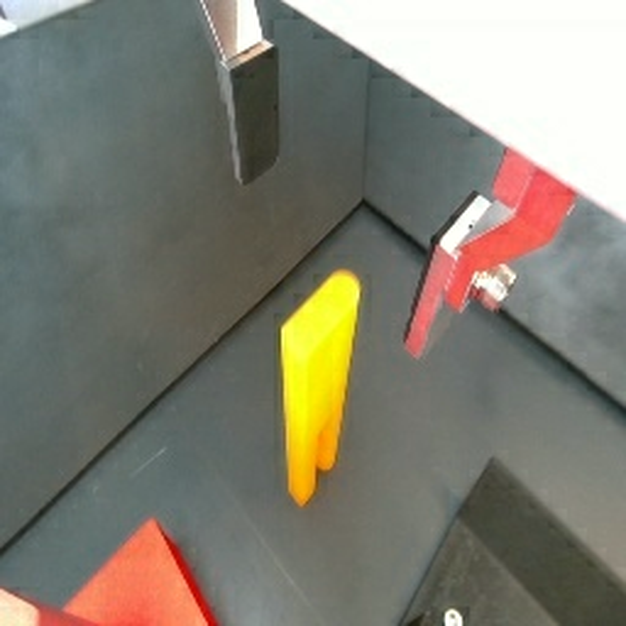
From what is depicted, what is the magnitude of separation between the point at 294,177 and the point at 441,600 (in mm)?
281

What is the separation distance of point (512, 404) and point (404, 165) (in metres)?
0.199

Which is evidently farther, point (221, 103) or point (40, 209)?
point (221, 103)

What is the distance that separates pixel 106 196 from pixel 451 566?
30.6 centimetres

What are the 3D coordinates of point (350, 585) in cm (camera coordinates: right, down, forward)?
(2.9, 13.2, 24.9)

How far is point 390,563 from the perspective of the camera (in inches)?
10.04

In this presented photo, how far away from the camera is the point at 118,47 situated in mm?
278

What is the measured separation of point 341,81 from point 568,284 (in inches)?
9.95

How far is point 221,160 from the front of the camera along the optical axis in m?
0.323

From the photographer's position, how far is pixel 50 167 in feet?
0.846

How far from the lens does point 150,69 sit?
290 mm

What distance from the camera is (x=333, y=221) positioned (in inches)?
15.35

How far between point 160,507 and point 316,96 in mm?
303

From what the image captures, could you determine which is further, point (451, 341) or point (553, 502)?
point (451, 341)

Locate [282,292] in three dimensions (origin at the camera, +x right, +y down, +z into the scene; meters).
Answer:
(-0.022, -0.016, 0.362)

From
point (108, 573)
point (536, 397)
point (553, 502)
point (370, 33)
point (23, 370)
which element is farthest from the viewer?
point (536, 397)

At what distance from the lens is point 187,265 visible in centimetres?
31.0

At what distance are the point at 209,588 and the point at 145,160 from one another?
23.4cm

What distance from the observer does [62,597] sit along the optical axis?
24.3cm

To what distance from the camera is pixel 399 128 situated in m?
0.392

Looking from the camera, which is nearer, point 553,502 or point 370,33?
point 370,33

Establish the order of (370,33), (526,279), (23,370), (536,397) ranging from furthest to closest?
1. (526,279)
2. (536,397)
3. (23,370)
4. (370,33)

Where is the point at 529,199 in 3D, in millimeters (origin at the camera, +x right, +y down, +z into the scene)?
(50, -19, 85)
